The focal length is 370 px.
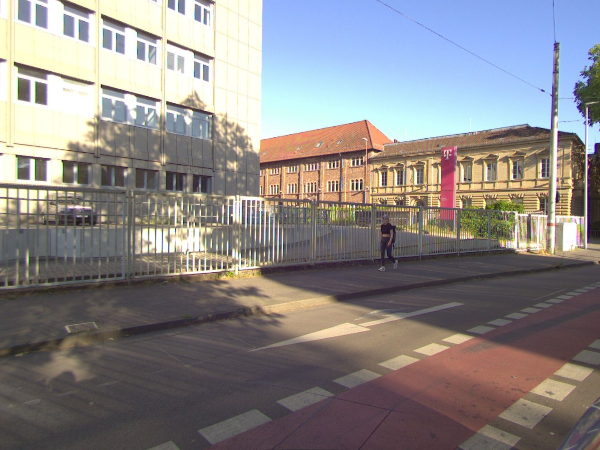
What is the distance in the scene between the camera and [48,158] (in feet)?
77.9

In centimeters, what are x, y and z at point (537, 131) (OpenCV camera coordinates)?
(2659, -1014, 4125)

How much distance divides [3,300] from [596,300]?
36.4 feet

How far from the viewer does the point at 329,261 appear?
11197 millimetres

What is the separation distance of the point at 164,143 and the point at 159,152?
77 cm

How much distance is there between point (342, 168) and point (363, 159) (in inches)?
157

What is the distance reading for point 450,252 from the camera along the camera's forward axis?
583 inches

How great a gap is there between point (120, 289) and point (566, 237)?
22174 mm

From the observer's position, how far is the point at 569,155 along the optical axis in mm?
37830

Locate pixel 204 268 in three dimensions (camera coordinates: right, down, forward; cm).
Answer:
(-227, 100, 896)

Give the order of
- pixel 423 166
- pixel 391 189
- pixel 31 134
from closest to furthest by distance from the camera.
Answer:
pixel 31 134
pixel 423 166
pixel 391 189

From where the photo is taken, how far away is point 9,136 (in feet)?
72.5

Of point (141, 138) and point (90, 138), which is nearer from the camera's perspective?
point (90, 138)

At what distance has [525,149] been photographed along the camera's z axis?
132 ft

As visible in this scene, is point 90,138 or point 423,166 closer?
point 90,138

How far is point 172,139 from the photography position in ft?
96.9

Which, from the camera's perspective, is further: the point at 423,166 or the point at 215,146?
the point at 423,166

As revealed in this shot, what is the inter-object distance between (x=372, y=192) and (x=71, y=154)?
39136 millimetres

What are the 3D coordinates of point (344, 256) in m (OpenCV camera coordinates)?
(1.45, 1.00, 12.13)

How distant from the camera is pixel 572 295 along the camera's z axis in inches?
320

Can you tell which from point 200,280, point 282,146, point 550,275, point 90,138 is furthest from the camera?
point 282,146

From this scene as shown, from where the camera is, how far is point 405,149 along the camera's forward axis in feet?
168

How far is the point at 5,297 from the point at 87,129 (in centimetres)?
2209
